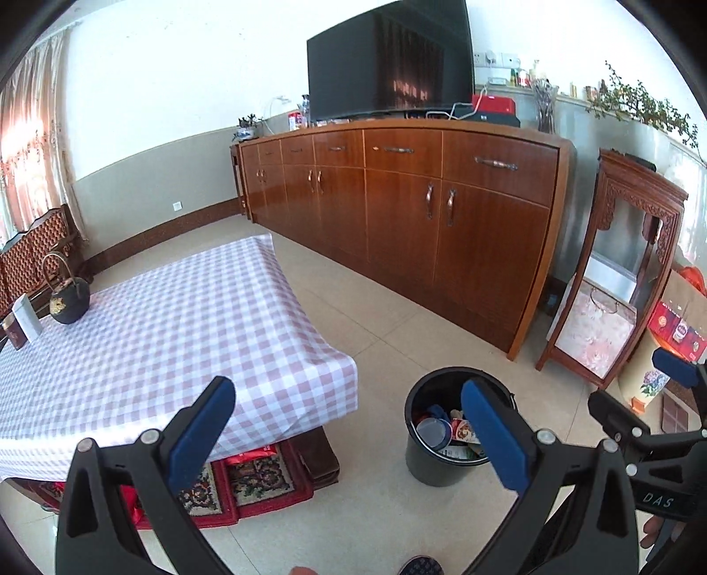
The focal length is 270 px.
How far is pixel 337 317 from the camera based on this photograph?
1.139 metres

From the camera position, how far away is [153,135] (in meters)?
1.736

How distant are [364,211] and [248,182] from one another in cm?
144.6

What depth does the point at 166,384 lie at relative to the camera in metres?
0.296

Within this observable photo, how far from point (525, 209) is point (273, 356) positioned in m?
0.762

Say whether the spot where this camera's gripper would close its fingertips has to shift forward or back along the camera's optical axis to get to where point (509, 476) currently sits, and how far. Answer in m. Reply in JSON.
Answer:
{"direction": "back", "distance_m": 0.070}

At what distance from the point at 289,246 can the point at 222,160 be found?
1.485 meters

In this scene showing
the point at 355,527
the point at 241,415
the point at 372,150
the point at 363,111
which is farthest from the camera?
the point at 363,111

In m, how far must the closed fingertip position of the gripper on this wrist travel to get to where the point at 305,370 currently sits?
0.199

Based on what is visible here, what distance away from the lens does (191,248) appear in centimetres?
203.7

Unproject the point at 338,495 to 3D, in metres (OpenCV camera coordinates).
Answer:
(-0.018, 0.479, 0.544)

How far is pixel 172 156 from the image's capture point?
6.442ft

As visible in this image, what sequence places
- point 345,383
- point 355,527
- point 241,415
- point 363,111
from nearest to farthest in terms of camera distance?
point 241,415 → point 345,383 → point 355,527 → point 363,111

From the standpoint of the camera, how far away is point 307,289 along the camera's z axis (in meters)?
1.333

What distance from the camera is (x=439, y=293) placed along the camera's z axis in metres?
1.045

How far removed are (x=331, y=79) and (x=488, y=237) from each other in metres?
1.367

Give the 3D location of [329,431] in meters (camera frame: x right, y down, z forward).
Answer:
(-0.044, 0.368, 0.702)

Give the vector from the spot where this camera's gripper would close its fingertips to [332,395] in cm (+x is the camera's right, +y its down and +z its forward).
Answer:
(-1.7, 8.9, 21.1)

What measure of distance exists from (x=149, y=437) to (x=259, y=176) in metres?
2.178

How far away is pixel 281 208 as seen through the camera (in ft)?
5.960

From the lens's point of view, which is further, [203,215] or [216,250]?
[203,215]

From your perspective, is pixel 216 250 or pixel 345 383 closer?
pixel 345 383

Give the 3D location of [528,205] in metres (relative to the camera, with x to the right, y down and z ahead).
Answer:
(0.529, -0.276, 0.613)

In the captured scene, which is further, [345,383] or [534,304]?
[534,304]

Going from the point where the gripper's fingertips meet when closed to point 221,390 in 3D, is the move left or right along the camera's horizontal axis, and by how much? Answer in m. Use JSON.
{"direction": "left", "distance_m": 0.049}

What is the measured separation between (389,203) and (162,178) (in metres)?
2.337

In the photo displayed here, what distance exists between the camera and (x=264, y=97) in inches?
81.70
